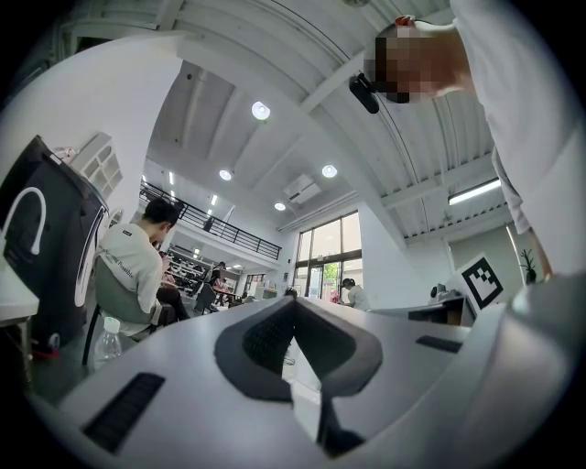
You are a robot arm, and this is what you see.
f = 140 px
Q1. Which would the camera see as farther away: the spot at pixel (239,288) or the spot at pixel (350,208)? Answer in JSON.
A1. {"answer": "spot at pixel (239,288)"}

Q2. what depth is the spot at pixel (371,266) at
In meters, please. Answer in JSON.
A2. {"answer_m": 3.68}

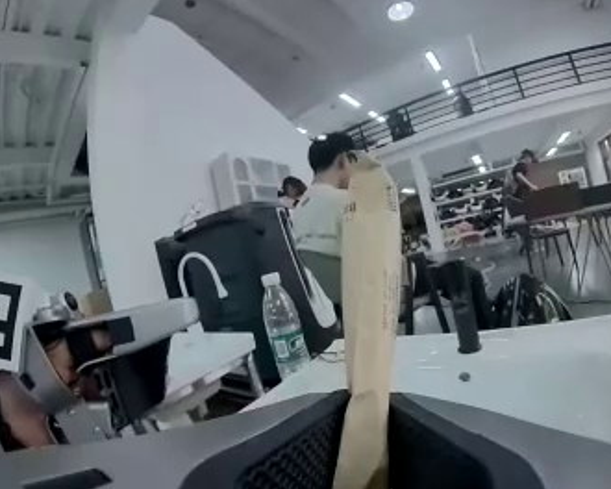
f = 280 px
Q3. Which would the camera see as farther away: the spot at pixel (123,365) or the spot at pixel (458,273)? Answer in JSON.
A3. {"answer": "spot at pixel (458,273)"}

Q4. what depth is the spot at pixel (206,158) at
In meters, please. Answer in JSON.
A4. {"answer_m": 2.87}

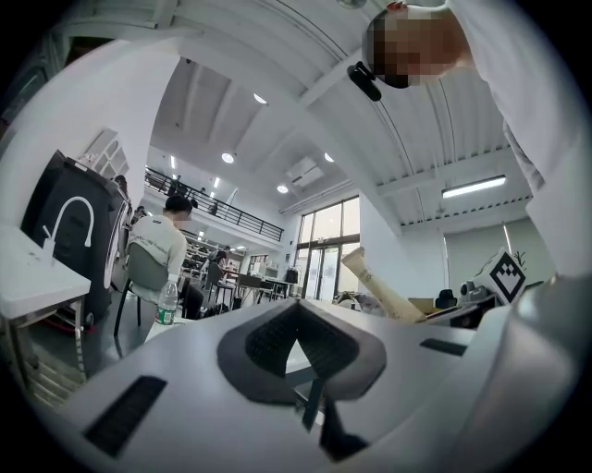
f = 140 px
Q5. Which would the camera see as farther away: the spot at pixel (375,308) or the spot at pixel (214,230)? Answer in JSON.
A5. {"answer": "spot at pixel (214,230)"}

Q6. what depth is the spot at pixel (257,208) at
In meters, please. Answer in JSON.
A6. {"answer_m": 7.14}

